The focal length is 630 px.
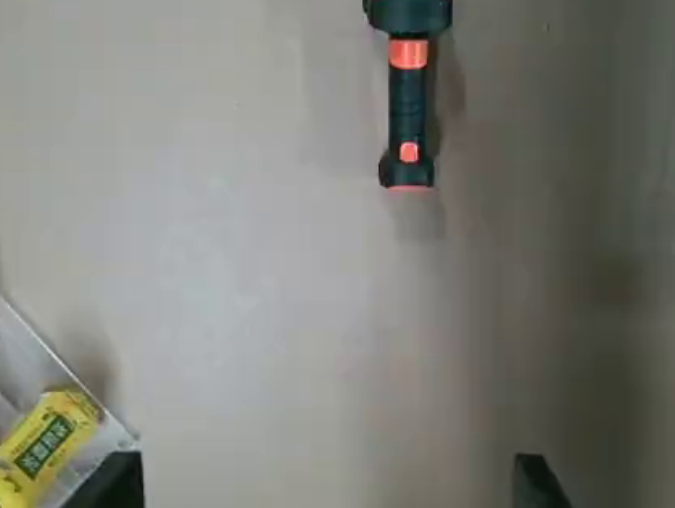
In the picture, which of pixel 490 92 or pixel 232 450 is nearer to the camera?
pixel 490 92

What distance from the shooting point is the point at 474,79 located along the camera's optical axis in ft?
1.928

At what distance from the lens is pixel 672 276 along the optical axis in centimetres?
62.6

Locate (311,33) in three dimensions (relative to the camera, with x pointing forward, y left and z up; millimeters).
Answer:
(580, 23, 204)

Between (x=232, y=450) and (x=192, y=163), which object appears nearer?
(x=192, y=163)

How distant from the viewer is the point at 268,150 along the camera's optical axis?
0.602 metres

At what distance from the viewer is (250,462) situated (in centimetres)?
66.7

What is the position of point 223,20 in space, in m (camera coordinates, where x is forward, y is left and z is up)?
(0.578, 0.104, 0.214)

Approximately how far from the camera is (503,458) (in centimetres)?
66.6

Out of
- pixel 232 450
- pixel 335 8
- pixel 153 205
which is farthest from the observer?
pixel 232 450

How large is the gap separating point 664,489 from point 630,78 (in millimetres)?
448

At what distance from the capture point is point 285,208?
24.13 inches

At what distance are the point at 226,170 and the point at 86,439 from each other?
29.6 cm

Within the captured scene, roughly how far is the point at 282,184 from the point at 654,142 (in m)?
0.367

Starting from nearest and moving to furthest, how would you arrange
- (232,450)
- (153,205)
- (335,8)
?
(335,8) → (153,205) → (232,450)

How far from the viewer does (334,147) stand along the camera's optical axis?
1.972 ft

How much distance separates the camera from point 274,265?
62.4cm

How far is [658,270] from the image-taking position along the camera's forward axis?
0.624 meters

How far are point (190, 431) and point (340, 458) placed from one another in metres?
0.160

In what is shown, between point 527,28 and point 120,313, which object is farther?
point 120,313

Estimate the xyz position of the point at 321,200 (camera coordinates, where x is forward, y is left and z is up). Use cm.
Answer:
(61.1, 1.5, 5.2)

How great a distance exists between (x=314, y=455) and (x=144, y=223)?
298mm

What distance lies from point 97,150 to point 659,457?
0.668 m
